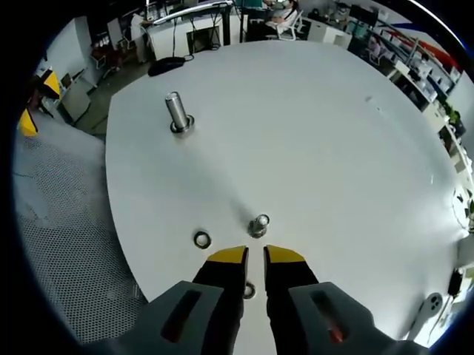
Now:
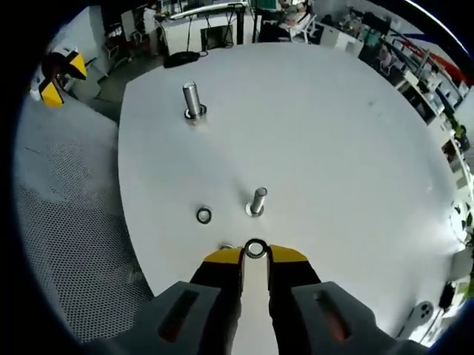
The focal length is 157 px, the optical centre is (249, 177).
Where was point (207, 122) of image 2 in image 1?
[195, 133]
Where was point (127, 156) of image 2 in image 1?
[116, 177]
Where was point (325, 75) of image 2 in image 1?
[317, 72]
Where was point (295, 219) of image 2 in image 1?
[298, 234]
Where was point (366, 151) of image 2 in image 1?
[366, 150]
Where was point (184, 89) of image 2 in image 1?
[166, 101]
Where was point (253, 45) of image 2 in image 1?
[241, 45]
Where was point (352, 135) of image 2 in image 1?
[351, 135]
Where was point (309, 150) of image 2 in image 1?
[308, 156]
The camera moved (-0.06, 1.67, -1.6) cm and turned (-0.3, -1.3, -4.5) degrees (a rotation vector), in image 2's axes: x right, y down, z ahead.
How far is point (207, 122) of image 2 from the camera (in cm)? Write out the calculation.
Same point in image 1: (195, 133)
Lens distortion: small
With the camera's turn undone = (195, 133) rotated by (0.3, 1.3, 4.5) degrees = (202, 128)
Parallax in y = 128 - 122 = 6 px, too small to triangulate
Depth by eye: about 22.3 cm
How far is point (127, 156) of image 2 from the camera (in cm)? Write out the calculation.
Same point in image 1: (116, 177)
Lens distortion: too large to triangulate
Depth by eye: about 19.2 cm
